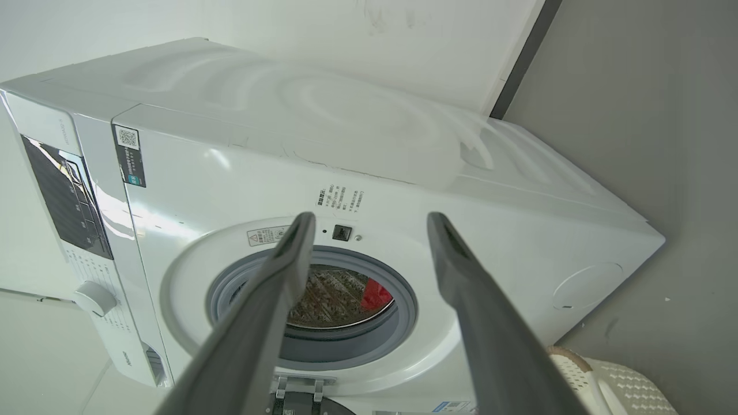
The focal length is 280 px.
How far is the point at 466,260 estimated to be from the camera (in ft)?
0.283

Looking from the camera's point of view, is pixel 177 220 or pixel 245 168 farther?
pixel 177 220

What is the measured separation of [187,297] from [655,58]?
0.874 m

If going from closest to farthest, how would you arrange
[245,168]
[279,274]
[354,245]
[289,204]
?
[279,274], [245,168], [289,204], [354,245]

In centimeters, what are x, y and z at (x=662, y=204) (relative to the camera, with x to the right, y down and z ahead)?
(46.5, 0.2, 42.9)

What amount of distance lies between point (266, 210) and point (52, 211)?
0.268 meters

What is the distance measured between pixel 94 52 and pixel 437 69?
36.89 inches

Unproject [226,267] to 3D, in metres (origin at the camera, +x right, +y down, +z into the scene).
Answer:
(-0.196, 0.089, 0.398)

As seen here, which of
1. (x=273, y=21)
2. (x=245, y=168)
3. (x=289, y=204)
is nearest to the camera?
(x=245, y=168)

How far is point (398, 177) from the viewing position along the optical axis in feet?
1.042

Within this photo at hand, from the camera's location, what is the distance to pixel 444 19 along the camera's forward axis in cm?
74.1

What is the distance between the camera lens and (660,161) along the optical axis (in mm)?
442

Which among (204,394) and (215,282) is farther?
(215,282)

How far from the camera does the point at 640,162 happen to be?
47.3 centimetres

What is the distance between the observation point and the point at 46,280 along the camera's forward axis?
1115 millimetres

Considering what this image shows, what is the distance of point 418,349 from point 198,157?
500 millimetres

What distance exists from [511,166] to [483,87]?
482mm

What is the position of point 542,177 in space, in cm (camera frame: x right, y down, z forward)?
(29.2, -4.5, 47.2)

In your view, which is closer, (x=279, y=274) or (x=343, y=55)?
(x=279, y=274)

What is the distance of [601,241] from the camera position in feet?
1.260

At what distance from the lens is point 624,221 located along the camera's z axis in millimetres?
408

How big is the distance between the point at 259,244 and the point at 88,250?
222 millimetres

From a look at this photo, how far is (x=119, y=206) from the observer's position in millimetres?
314
